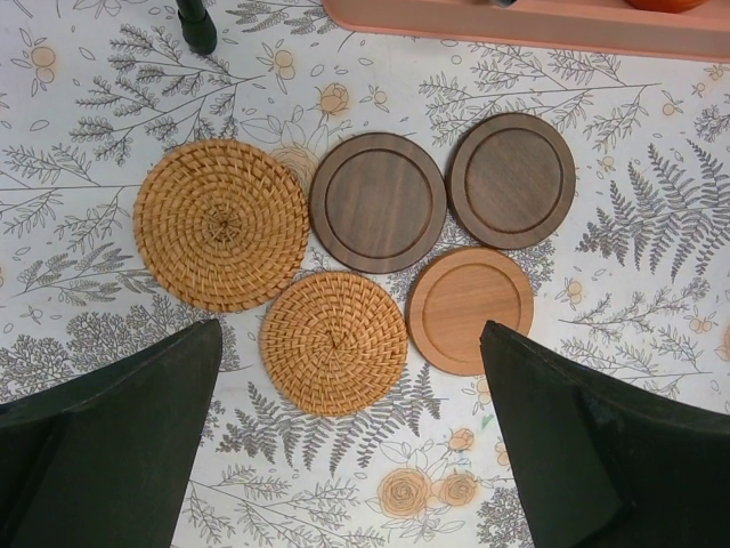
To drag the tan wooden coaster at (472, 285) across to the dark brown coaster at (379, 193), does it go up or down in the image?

up

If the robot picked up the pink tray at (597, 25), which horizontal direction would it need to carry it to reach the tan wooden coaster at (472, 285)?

left

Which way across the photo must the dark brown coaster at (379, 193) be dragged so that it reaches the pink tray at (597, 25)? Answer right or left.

right

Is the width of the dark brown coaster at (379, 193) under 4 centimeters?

nope

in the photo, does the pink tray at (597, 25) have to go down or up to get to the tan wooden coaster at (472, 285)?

down

